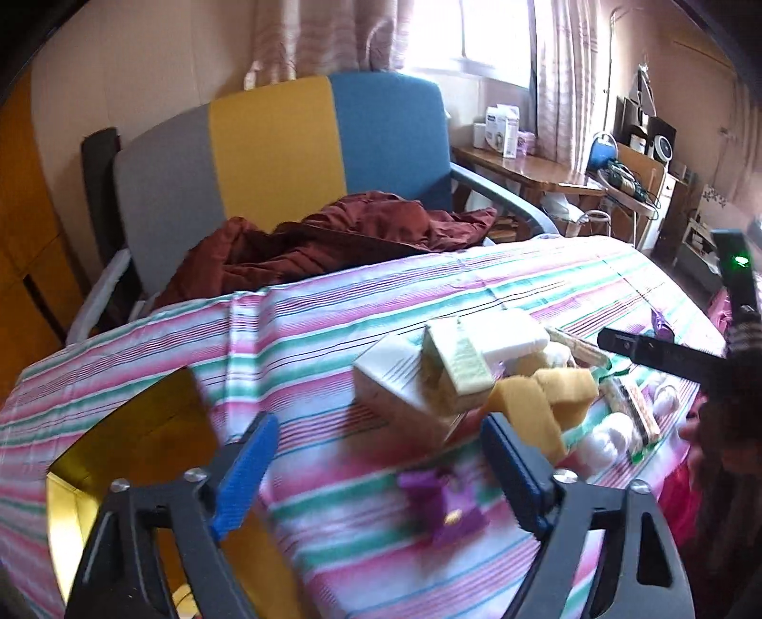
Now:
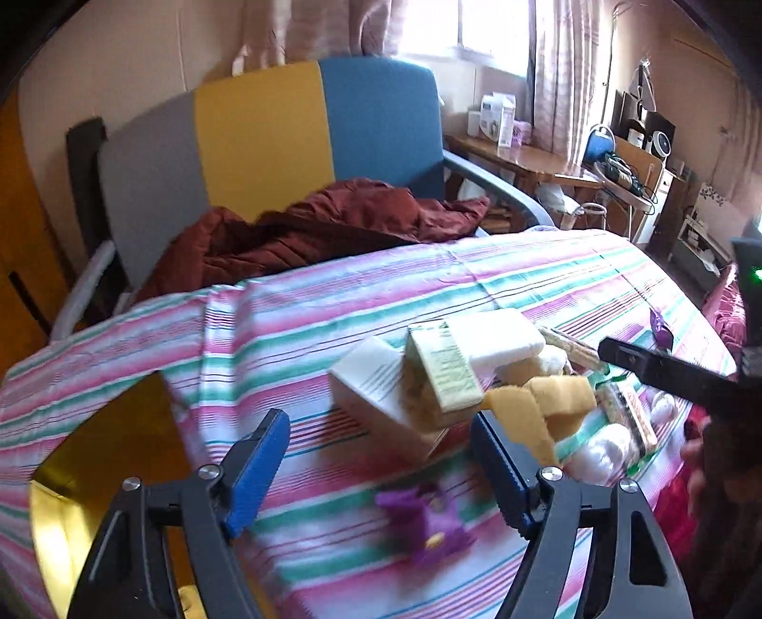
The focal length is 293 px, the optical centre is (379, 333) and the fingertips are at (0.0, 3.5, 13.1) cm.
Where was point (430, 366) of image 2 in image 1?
[446, 356]
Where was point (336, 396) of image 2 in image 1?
[358, 390]
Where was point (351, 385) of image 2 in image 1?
[375, 377]
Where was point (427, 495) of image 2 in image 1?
[445, 476]
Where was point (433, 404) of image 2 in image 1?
[450, 391]
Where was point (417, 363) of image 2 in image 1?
[434, 355]
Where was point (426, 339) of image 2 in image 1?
[442, 332]
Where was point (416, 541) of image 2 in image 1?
[435, 521]
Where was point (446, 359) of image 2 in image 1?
[460, 350]
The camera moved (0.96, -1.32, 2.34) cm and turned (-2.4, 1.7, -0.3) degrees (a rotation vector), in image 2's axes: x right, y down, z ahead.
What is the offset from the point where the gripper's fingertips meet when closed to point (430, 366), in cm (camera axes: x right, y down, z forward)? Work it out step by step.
Match in image 1: (446, 356)
Lens distortion: small
Corrected for the turn = (446, 356) rotated by (2.4, -1.7, 0.3) degrees = (437, 344)
Disparity in y = 344 - 366 = -22 px
Pixels from centre = 344 - 333 = 11 px
Depth = (focal length * move down - pixels from centre * move ahead) / disparity = (293 * (-1.32) - 11 * 2.34) / (-22) = (-386.76 - 25.74) / (-22) = -412.5 / (-22) = 18.8 cm
Right of the camera = (x - centre x) * depth / focal length = (430 - 379) * 18.8 / 293 = 3.3 cm
Down from the camera = (y - centre y) * depth / focal length = (366 - 333) * 18.8 / 293 = 2.1 cm
From the fingertips = (right, down, depth) - fingertips = (3.3, 2.1, 18.8) - (0.0, 3.5, 13.1) = (3.3, -1.4, 5.7) cm
Would the fingertips close on that exact spot? no
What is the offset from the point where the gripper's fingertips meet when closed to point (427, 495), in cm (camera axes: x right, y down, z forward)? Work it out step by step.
Match in image 1: (445, 476)
Lens distortion: too large to triangulate
Depth by eye: about 18.0 cm
Right of the camera: about 3.4 cm
Down from the camera: about 11.3 cm
From the fingertips = (right, down, depth) - fingertips = (3.4, 11.3, 18.0) - (0.0, 3.5, 13.1) = (3.4, 7.8, 4.9) cm
Would the fingertips close on that exact spot? no
